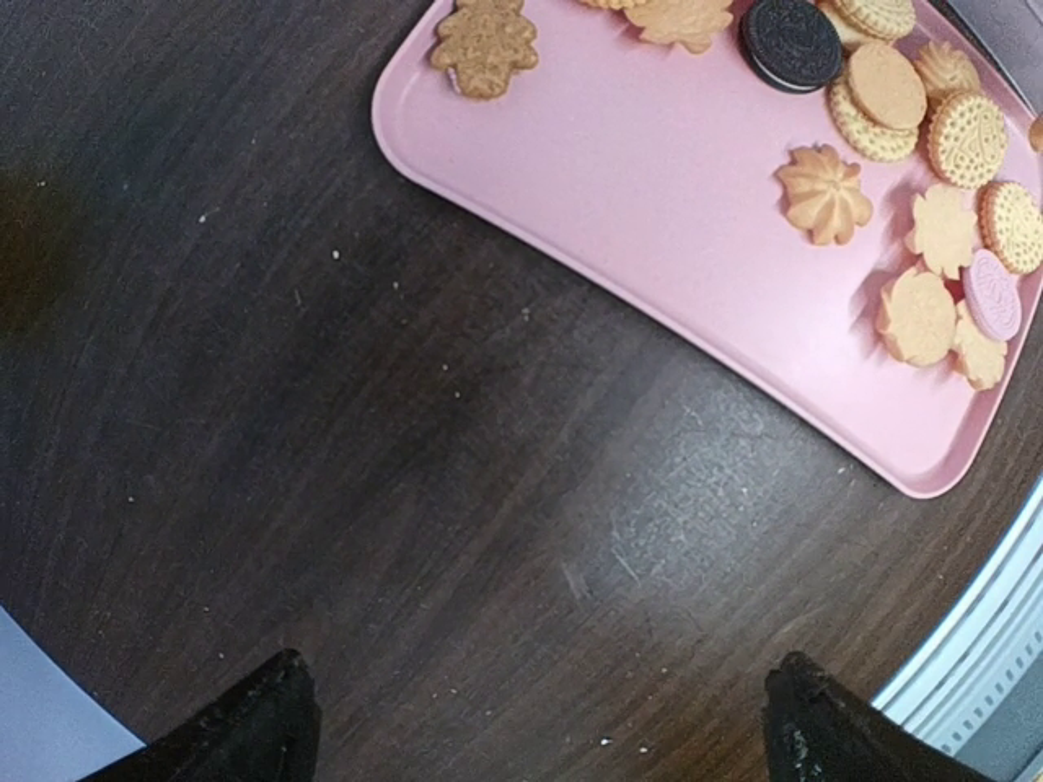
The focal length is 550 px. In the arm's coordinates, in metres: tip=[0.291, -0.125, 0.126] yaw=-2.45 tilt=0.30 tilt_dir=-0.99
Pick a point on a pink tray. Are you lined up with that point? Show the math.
Pink tray: at (628, 155)
Spot straight below the gripper: (531, 505)
Gap right in the picture ≈ 0.036 m
Gap up in the picture ≈ 0.135 m
Picture right, in the arm's axes = (cos(yaw), sin(yaw)) = (cos(-2.45), sin(-2.45)) = (-0.770, -0.638)
Picture up, in the arm's axes = (-sin(yaw), cos(yaw)) = (0.638, -0.770)
Move = gap right · picture right + gap up · picture up = 0.036 · (-0.770, -0.638) + 0.135 · (0.638, -0.770) = (0.058, -0.127) m
Goal = tip + move = (0.291, -0.125) + (0.058, -0.127) = (0.349, -0.252) m
Distance to move = √(0.058² + (-0.127)²) = 0.140 m
Lined up (within 0.02 m)? 0.140 ≥ 0.02, so no
